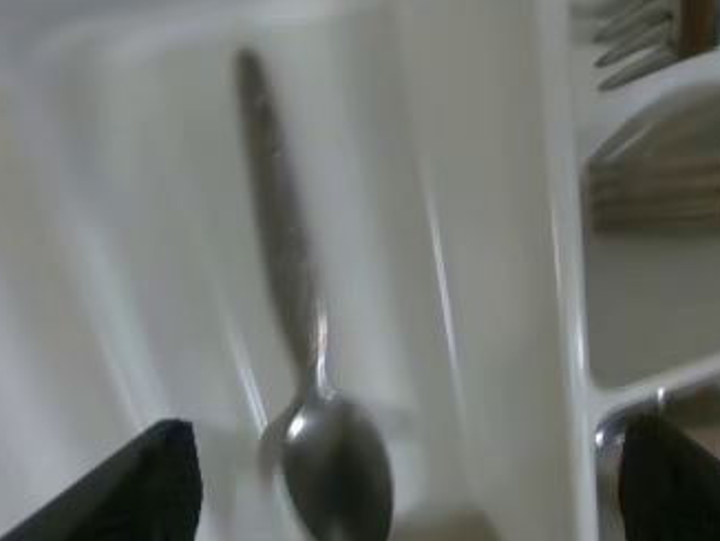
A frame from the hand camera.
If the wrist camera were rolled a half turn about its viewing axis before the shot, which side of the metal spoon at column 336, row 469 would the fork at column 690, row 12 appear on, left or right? left
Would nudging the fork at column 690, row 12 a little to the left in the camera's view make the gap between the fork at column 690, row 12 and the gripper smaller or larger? smaller
